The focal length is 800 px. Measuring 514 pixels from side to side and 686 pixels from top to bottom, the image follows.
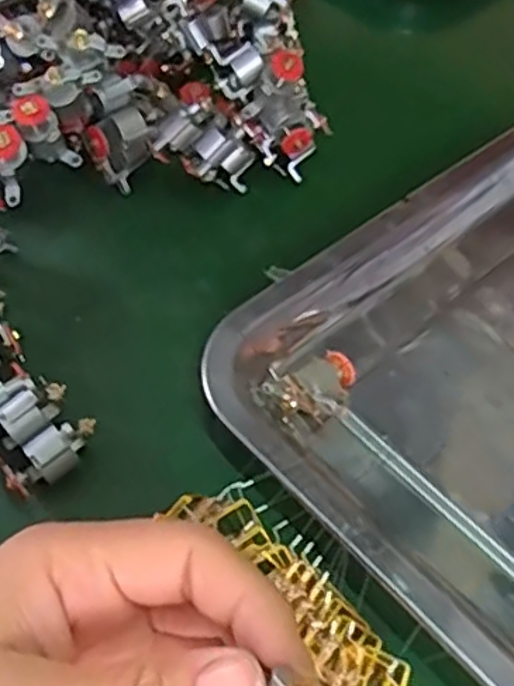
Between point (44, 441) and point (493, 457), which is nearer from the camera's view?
point (44, 441)

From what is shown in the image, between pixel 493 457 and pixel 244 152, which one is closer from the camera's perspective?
pixel 493 457

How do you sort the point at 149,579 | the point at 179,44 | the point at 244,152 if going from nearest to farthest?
1. the point at 149,579
2. the point at 244,152
3. the point at 179,44

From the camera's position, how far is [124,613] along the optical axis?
0.631 ft

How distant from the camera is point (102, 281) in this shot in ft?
1.135

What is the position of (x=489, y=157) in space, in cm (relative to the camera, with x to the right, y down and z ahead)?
(10.9, -8.8, 38.8)

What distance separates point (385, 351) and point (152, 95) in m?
0.167

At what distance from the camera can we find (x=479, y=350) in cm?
33.9

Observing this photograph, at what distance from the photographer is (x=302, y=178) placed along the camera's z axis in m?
0.397

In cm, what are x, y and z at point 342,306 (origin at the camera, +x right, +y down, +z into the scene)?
(3.5, -1.5, 33.7)

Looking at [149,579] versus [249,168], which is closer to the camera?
[149,579]

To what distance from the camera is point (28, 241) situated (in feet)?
1.127

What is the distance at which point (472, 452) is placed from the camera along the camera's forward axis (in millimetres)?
310

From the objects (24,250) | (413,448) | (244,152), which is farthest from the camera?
(244,152)

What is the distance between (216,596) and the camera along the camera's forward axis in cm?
18.3

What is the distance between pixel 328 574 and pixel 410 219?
17.2 centimetres

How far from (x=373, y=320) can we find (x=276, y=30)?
0.583 feet

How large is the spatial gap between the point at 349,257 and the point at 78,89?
0.436 feet

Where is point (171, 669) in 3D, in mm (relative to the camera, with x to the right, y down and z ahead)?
(-19, 69, 173)

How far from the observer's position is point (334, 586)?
0.839 ft

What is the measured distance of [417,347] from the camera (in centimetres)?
33.6

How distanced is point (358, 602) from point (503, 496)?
7.6 centimetres

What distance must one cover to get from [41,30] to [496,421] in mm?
237
